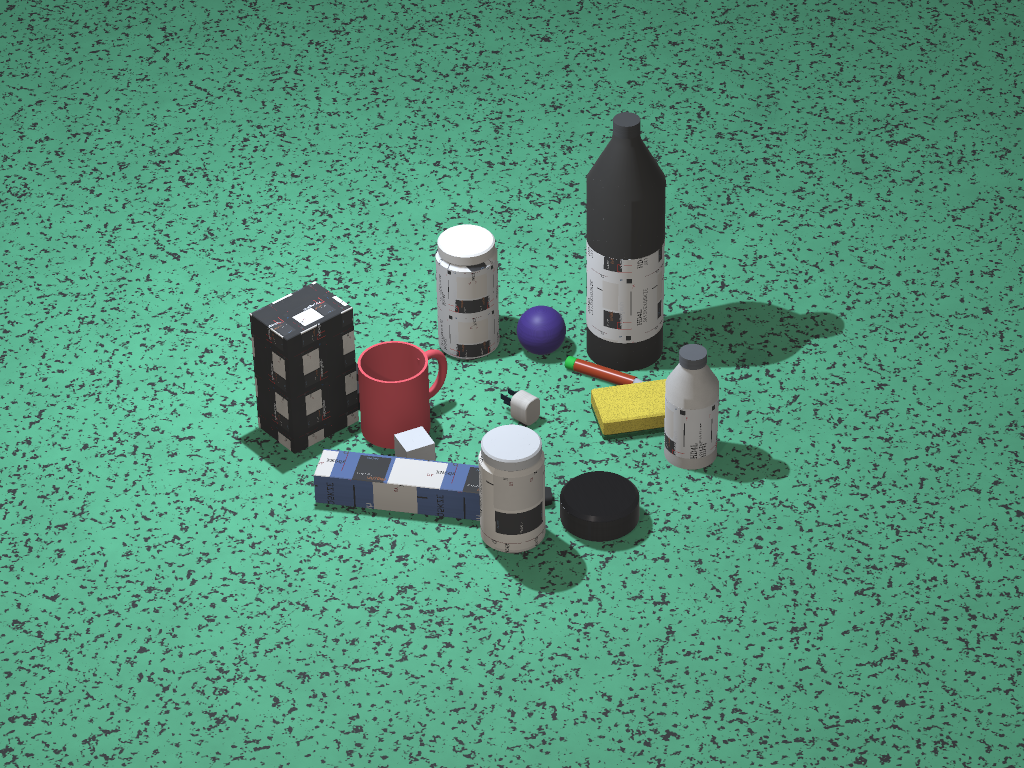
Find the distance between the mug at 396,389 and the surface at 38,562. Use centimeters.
43

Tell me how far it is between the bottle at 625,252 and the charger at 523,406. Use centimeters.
20

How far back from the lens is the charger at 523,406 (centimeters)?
348

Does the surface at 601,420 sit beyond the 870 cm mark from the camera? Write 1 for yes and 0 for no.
0

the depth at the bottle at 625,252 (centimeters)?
348

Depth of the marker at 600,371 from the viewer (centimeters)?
356

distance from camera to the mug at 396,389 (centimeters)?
342

